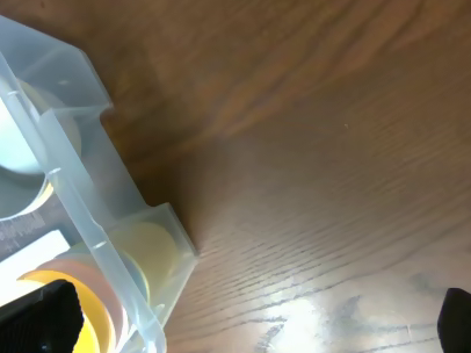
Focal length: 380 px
What depth would a depth sensor at the camera report for the container at pixel (86, 210) in centimetres? No need to be exact.

23 cm.

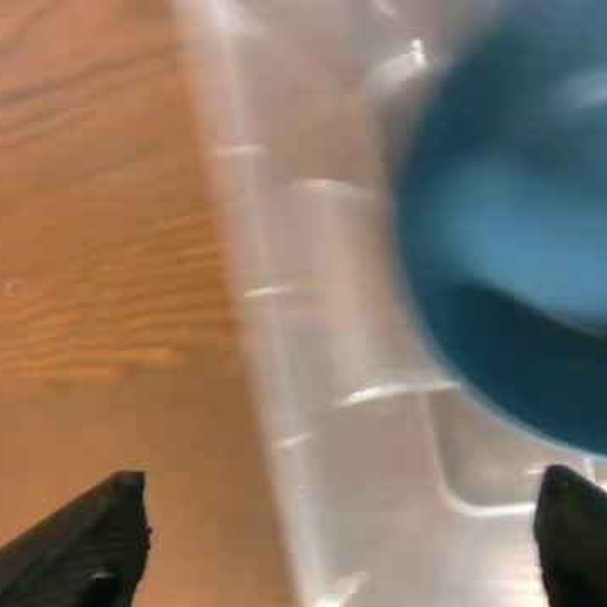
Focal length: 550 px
What depth would a depth sensor at the camera report for the container at pixel (405, 474) in centimetres? No need to be exact.

30 cm.

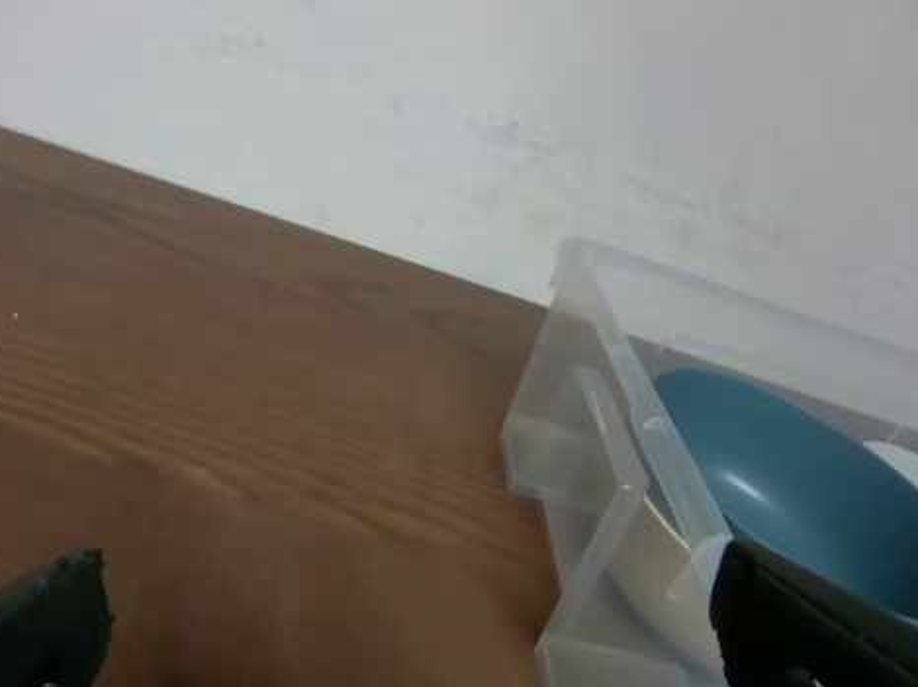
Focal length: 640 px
What depth would a depth sensor at the camera report for the blue bowl at pixel (813, 498) in centimetres? No need to be exact.

36 cm.

